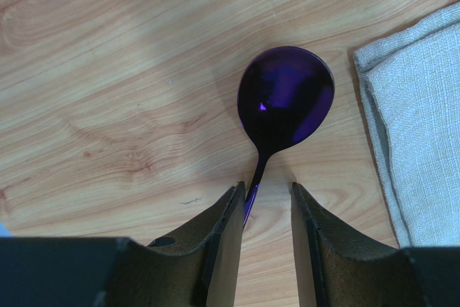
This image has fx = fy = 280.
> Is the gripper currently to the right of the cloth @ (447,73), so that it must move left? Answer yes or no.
No
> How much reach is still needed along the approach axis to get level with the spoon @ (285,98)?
Roughly 1.1 cm
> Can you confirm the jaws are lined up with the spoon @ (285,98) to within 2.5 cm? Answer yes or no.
No
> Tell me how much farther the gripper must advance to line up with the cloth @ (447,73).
Roughly 2.3 cm
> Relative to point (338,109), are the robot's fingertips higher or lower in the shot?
Lower
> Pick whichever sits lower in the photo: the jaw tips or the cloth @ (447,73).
The jaw tips
